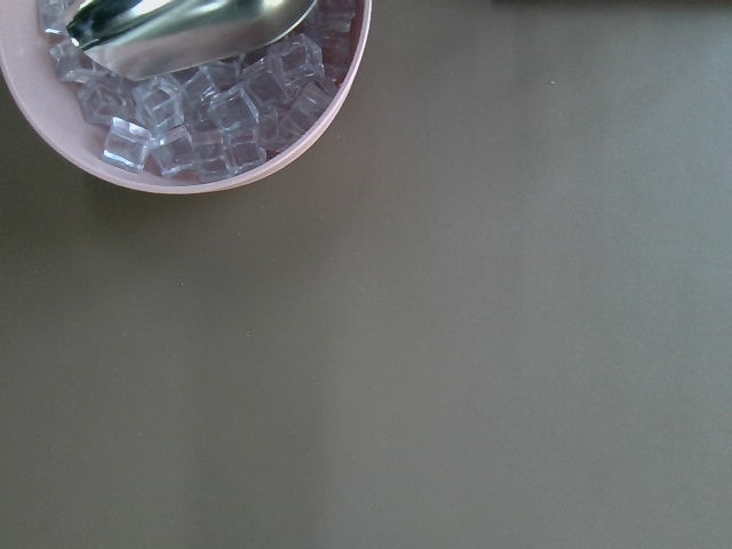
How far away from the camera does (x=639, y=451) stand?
0.35 meters

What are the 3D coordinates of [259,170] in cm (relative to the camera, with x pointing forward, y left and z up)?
(26.5, 5.4, 5.1)

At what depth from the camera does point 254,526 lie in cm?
36.0

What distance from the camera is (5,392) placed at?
0.37 metres

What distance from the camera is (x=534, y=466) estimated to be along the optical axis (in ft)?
1.15

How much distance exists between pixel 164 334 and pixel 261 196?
0.12 meters

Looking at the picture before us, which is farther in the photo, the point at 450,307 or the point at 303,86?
the point at 450,307

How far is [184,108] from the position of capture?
306 mm

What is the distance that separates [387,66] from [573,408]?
261 millimetres

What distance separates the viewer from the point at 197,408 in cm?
36.3

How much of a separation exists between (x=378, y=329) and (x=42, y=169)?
0.26 metres

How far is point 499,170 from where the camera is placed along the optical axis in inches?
13.98

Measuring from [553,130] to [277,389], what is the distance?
255 millimetres

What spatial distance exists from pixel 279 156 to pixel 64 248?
0.661ft

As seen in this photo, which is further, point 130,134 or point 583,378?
point 583,378

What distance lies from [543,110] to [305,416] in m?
0.26

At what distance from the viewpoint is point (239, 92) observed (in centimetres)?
30.2

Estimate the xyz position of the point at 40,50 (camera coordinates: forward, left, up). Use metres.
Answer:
(0.296, 0.184, 0.125)

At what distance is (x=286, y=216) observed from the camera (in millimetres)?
361

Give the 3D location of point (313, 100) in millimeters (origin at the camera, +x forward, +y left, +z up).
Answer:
(294, 30, 96)
